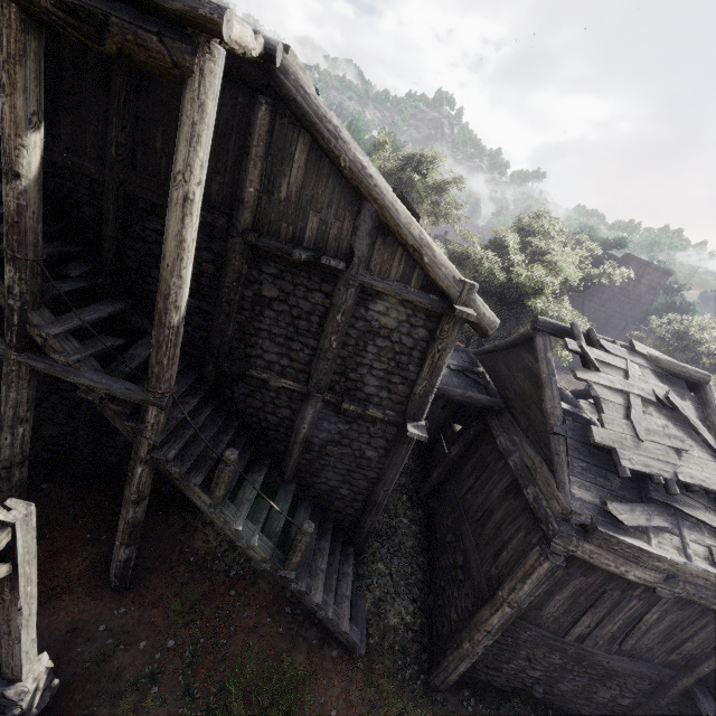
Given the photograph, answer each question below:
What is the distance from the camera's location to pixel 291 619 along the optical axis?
28.5 ft

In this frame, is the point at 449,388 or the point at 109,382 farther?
the point at 449,388

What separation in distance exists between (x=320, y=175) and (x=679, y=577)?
10790 millimetres

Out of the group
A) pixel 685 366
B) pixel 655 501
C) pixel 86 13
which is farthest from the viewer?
pixel 685 366

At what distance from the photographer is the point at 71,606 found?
24.4ft

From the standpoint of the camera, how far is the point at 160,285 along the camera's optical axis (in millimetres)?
5488

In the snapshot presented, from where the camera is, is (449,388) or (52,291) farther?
(449,388)

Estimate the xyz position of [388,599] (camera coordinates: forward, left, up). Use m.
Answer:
(9.80, -0.84, -6.60)

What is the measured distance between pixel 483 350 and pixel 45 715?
14212 mm

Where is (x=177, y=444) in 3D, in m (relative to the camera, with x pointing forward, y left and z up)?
(6.88, 3.47, -1.67)

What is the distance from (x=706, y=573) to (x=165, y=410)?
11.1 metres

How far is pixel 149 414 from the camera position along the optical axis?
20.6ft

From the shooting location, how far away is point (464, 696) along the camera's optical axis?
8578 millimetres

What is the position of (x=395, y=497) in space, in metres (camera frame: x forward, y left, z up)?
(12.59, -1.32, -4.90)

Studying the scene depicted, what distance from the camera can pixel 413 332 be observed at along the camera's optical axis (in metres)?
7.95

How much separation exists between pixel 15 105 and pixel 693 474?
13.9 m

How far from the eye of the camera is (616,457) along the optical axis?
301 inches

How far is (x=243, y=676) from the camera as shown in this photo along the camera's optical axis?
295 inches

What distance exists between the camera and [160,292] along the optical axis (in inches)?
217

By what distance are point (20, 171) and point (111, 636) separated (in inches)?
337

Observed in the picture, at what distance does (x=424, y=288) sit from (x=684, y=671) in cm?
1076

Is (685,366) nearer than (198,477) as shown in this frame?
No

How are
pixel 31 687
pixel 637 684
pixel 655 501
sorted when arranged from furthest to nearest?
1. pixel 637 684
2. pixel 655 501
3. pixel 31 687
